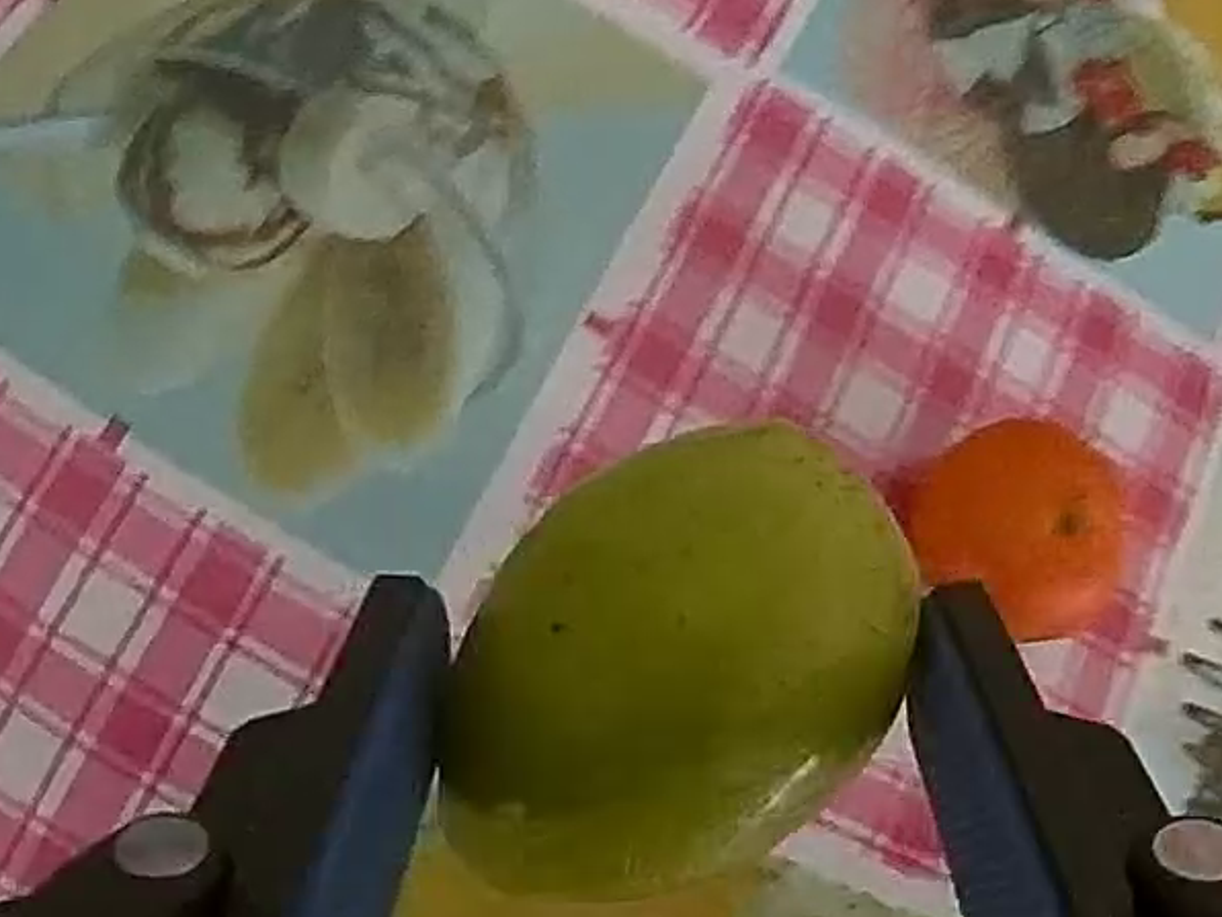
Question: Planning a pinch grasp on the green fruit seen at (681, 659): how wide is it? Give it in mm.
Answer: 36 mm wide.

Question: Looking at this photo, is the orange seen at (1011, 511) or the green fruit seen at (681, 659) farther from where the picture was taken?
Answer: The farther one is the orange.

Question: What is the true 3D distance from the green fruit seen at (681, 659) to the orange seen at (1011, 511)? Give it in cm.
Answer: Roughly 11.1 cm.

